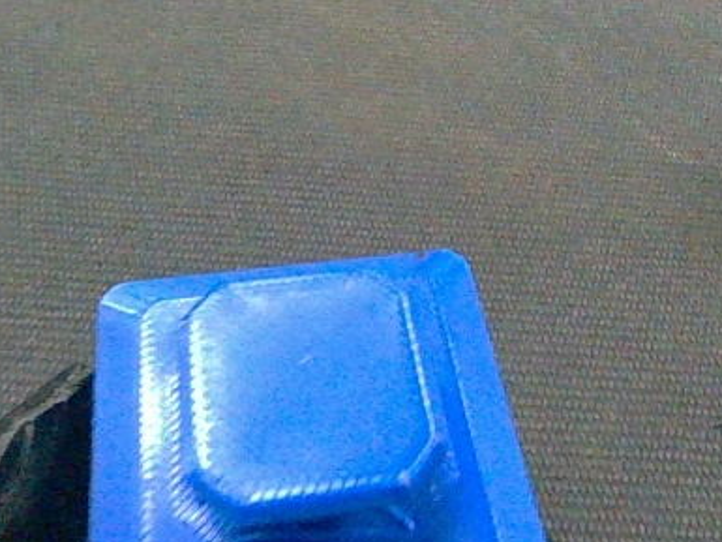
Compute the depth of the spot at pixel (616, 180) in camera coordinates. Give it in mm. About 193 millimeters from the camera.
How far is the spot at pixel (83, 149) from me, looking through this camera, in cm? 18.9 centimeters.
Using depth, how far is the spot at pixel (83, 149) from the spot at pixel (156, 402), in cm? About 13.1 centimeters.
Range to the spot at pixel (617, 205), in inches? Roughly 7.4 inches.
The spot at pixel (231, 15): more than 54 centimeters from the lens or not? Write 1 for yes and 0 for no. 0
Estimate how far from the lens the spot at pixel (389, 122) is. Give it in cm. It's roughly 20.0 centimeters from the lens.
